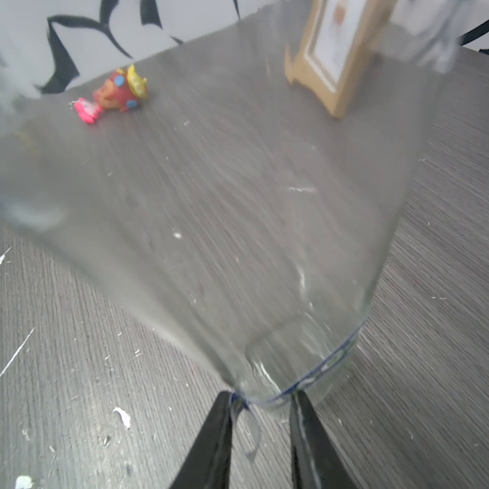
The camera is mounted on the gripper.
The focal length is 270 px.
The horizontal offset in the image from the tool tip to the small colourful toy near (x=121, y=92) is 197 mm to the left.
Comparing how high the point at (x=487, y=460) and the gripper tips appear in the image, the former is lower.
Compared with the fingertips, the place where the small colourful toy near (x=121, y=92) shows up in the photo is higher.
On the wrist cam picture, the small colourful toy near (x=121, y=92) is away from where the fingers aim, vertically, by 95 mm up.
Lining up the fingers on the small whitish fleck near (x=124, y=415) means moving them 92 mm to the left and 79 mm down.
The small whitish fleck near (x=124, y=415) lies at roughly 173 mm from the camera.
